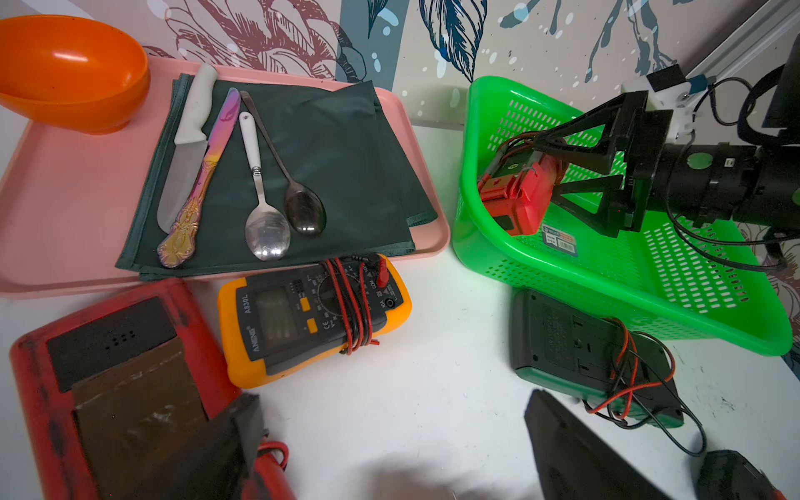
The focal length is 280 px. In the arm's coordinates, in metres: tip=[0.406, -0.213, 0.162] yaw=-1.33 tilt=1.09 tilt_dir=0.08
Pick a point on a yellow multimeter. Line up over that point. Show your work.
Yellow multimeter: pixel (281, 325)
Going straight down, the gripper lands at: (337, 426)
Error right in the image ≈ -0.051 m
Error up in the image ≈ 0.054 m
Image right, in the arm's axes = (cos(yaw), sin(yaw)) = (cos(-1.33), sin(-1.33)) = (0.238, -0.971)
Image up, in the arm's axes = (-sin(yaw), cos(yaw)) = (0.971, 0.238)
Move = error right × image right + error up × image up = -0.051 × (0.238, -0.971) + 0.054 × (0.971, 0.238) = (0.040, 0.062) m
New position = tip + move = (0.406, -0.213) + (0.040, 0.062) = (0.446, -0.151) m
Distance to move = √(0.040² + 0.062²) = 0.074 m
Already lined up (within 0.02 m)? 0.074 ≥ 0.02, so no
